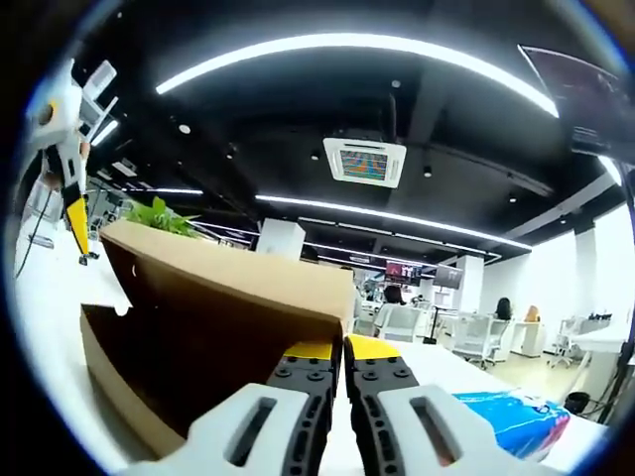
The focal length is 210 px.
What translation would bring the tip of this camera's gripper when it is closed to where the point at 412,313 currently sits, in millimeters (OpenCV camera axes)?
(953, 826, 2212)

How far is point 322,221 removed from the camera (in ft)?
15.623

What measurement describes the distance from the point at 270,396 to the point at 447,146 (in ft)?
9.201

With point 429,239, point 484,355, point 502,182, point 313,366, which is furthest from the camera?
point 429,239

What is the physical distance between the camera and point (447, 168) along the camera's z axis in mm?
2456

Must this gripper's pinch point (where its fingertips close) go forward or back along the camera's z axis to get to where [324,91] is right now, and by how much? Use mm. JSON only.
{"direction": "forward", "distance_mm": 1654}

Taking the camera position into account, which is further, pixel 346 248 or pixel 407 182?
pixel 346 248

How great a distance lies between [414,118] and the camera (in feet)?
6.237

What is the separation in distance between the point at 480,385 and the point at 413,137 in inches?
98.51

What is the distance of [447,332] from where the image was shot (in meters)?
3.267

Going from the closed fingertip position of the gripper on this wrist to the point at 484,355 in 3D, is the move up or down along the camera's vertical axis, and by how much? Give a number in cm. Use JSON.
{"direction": "down", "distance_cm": 135.6}

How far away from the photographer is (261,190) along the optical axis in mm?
3888

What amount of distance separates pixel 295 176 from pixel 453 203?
2.770 metres

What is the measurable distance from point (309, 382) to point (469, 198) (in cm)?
374.6

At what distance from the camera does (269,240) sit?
5168 millimetres

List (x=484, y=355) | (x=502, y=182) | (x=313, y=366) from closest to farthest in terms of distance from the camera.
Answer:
1. (x=313, y=366)
2. (x=484, y=355)
3. (x=502, y=182)

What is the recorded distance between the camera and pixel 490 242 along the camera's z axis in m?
4.120

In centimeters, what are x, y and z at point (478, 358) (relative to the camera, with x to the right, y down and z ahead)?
(181.2, 145.6, 184.0)

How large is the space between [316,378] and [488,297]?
599.1 cm

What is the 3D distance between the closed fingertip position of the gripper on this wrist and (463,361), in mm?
770

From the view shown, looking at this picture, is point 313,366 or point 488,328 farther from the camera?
point 488,328

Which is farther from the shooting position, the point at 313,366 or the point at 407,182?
the point at 407,182

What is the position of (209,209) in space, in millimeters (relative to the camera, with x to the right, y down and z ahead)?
(-3106, -814, 4548)

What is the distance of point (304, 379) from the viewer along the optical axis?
0.066 meters

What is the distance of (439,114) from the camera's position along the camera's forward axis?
1.749 metres

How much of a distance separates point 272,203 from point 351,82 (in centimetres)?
328.1

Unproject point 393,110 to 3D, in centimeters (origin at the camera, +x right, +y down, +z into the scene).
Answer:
(64.2, -141.8, 186.4)
